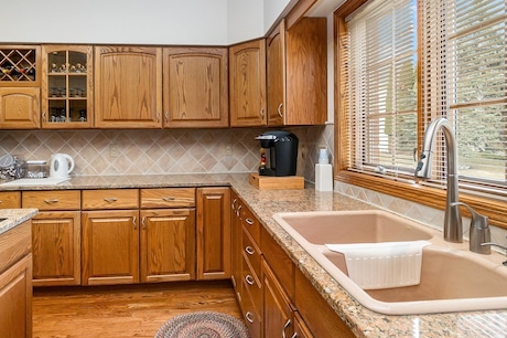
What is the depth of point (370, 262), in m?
1.07
